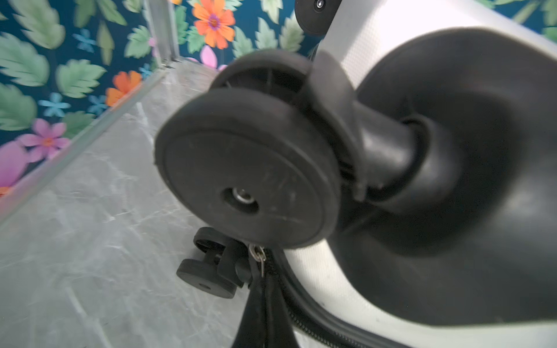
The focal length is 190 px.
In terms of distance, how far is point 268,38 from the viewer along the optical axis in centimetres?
40.4

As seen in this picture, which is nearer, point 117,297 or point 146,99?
point 117,297

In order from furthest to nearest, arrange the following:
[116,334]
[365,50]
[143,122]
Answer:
[143,122] > [116,334] > [365,50]

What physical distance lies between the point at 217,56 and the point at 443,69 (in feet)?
1.56

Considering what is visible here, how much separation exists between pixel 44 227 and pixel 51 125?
16.4cm

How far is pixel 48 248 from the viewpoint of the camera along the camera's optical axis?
19.3cm

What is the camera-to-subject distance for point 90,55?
12.29 inches

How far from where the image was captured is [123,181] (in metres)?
0.25

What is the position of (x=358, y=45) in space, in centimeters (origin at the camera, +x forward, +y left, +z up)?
(7.7, -3.6, 4.8)

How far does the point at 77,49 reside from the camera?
11.56 inches

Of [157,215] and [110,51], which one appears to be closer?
[157,215]

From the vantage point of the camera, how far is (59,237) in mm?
201

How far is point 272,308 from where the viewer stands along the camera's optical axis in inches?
2.77

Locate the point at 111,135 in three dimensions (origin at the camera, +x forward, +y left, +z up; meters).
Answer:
(0.289, 0.233, 0.054)

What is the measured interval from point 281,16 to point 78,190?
0.41 metres

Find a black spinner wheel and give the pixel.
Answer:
(247, 180)

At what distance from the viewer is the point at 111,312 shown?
0.582ft

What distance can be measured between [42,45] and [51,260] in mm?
261
